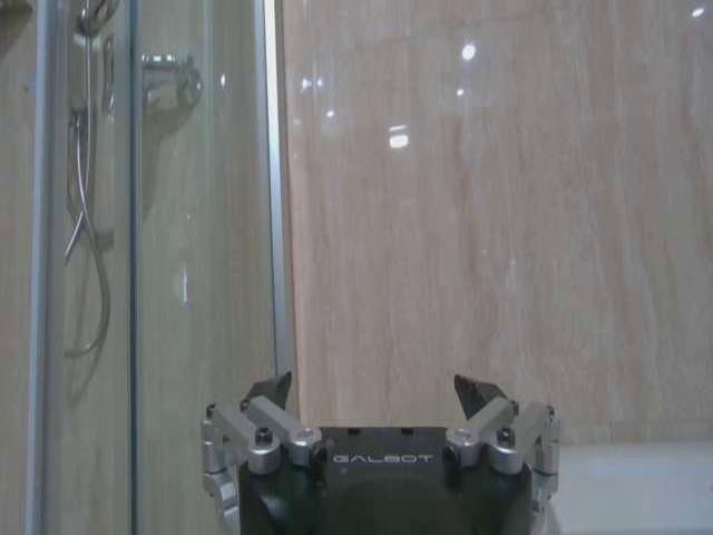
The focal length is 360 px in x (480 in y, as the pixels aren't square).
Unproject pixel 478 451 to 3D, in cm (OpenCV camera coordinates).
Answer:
(4.1, 4.4, 12.1)

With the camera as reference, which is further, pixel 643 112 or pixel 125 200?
pixel 643 112

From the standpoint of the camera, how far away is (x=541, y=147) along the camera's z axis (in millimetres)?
691

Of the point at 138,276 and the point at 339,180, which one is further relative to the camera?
the point at 339,180

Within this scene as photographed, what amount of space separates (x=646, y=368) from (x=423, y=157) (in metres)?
0.491

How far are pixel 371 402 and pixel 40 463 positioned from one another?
49.0 cm

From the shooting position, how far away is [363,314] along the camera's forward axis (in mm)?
710

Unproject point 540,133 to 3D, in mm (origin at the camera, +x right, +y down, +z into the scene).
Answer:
(356, -209, 694)

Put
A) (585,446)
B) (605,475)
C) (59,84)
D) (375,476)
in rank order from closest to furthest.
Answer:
(375,476)
(59,84)
(605,475)
(585,446)

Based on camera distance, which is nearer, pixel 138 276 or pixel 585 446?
pixel 138 276

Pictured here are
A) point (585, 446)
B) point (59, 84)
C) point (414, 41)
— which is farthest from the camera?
point (414, 41)

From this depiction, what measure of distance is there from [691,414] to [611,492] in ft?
1.133

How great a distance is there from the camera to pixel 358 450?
12.6 centimetres

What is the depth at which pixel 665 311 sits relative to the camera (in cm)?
63.1

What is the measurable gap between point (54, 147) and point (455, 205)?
602mm

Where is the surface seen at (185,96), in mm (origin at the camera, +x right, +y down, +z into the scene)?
(-247, -195, 518)

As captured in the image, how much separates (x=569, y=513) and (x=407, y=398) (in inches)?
12.84

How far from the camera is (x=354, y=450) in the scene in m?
0.126

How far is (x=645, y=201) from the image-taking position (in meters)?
0.653

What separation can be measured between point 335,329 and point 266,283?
148 mm

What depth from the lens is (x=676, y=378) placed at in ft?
2.022

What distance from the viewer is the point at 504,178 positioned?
2.290 feet

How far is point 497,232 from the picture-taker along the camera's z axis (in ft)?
2.269
